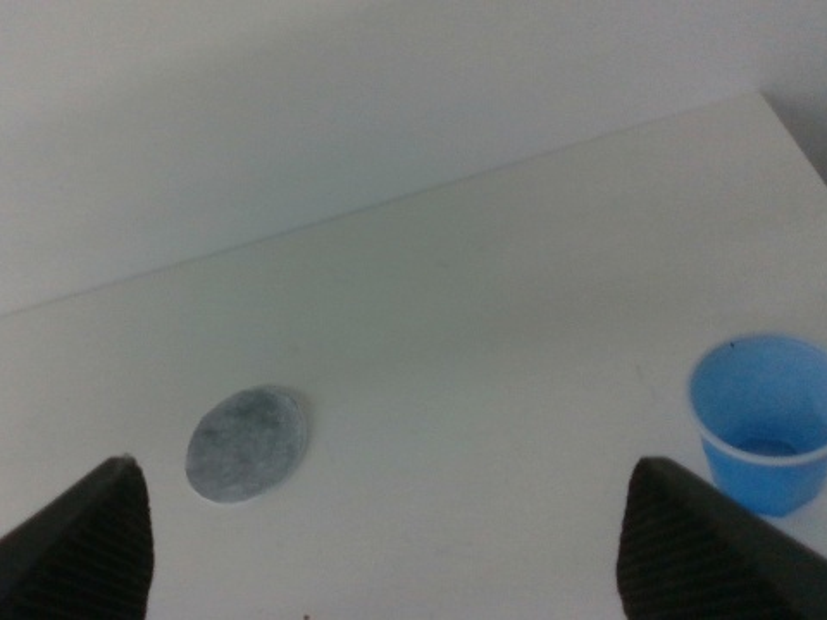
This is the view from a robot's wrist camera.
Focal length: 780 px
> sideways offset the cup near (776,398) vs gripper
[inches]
Looks like 8.1 inches right.
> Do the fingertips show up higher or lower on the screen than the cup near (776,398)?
In the picture, the fingertips appear lower than the cup near (776,398).
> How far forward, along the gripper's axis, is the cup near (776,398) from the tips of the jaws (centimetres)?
Still 25.0 centimetres.
